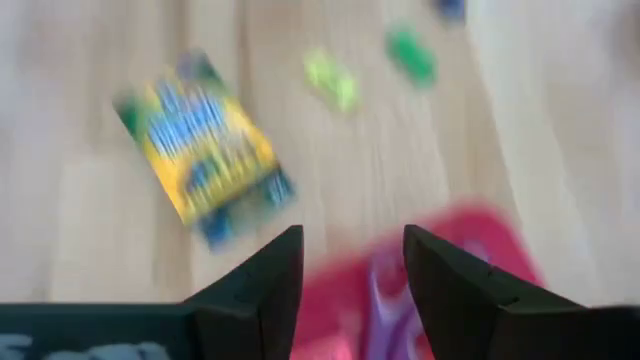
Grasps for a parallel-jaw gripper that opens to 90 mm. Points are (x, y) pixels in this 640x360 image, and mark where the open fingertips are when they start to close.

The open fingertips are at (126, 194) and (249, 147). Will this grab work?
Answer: No

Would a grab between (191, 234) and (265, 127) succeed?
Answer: Yes

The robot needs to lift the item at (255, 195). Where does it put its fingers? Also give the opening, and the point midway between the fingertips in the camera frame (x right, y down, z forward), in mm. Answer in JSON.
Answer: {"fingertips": [[155, 189], [264, 121]], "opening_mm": 90, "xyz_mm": [-79, -19, 232]}

